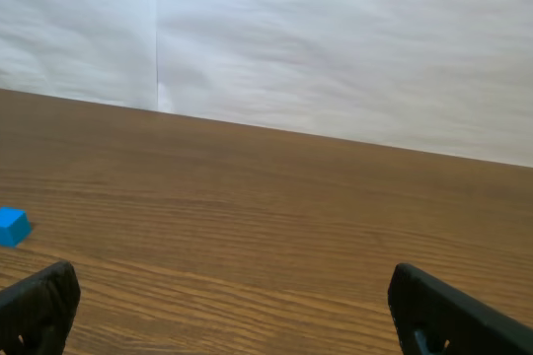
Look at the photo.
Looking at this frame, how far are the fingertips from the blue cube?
0.304 metres

